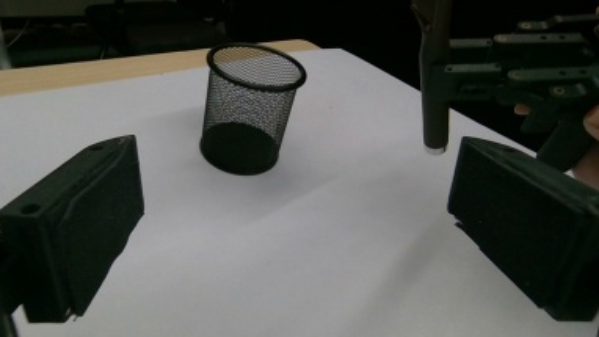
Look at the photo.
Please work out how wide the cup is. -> 7.7 centimeters.
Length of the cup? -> 12.9 centimeters.
